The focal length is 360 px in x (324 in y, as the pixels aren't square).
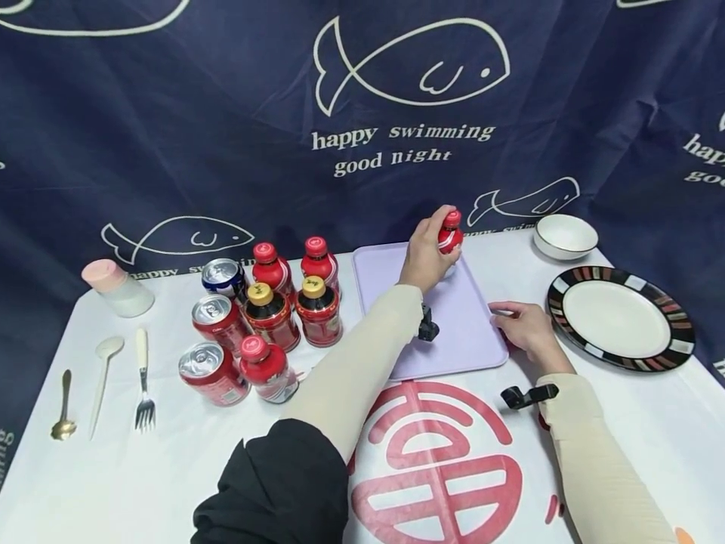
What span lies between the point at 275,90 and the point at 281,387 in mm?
406

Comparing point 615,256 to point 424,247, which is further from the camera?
point 615,256

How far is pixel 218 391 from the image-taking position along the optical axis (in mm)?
463

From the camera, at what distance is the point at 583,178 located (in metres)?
0.647

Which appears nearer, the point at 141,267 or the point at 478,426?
the point at 478,426

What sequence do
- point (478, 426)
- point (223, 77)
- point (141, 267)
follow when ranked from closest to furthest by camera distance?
point (223, 77)
point (478, 426)
point (141, 267)

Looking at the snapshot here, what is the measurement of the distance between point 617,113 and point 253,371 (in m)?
0.680

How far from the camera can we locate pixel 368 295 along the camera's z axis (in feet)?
2.082

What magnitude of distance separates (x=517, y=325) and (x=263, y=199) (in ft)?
1.412

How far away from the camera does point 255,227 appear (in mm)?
598

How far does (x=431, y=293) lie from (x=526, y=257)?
21.4 centimetres

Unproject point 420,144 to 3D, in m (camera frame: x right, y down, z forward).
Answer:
(0.084, -0.204, 0.513)

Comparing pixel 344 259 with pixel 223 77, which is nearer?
pixel 223 77

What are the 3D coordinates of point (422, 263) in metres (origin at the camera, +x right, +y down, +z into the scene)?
(0.089, -0.015, 0.521)

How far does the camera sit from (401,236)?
2.200 feet

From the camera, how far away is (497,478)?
1.467 ft

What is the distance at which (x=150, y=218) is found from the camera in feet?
1.811

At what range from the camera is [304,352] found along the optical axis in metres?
0.577

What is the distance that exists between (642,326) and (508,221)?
30.1 centimetres

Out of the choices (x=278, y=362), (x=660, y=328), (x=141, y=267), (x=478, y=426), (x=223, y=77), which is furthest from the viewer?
(x=141, y=267)

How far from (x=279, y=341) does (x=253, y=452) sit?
0.808 ft

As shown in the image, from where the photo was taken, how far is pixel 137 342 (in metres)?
0.583

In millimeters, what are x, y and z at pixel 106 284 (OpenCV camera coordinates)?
(-393, 21, 551)
